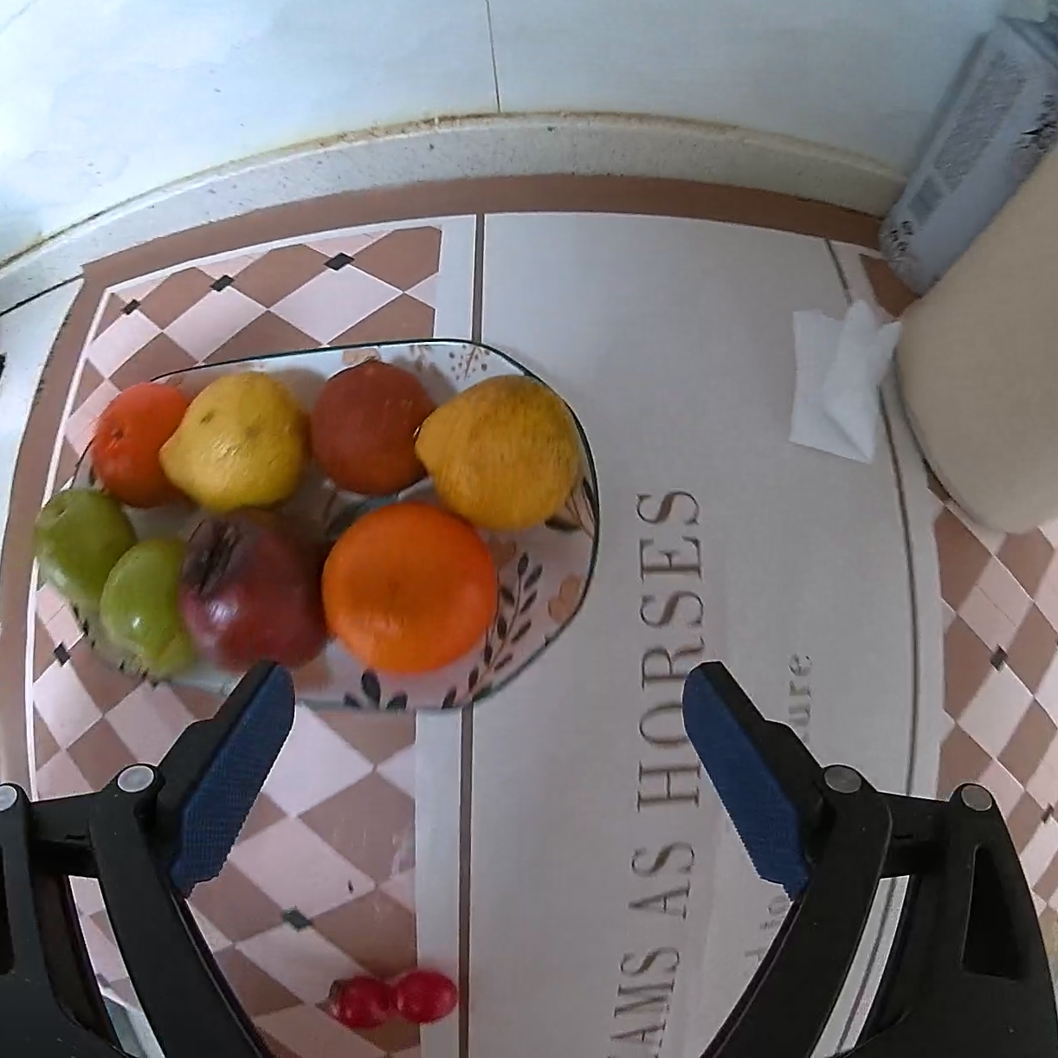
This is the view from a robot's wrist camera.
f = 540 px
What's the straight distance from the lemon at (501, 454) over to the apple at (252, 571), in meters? Just about 0.096m.
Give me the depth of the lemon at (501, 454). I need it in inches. About 7.0in.
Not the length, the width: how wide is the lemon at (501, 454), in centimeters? 5.4cm, roughly.
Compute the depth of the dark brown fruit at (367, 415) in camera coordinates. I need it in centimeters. It's about 19.5cm away.
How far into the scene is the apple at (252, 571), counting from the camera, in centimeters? The depth is 17.6cm.
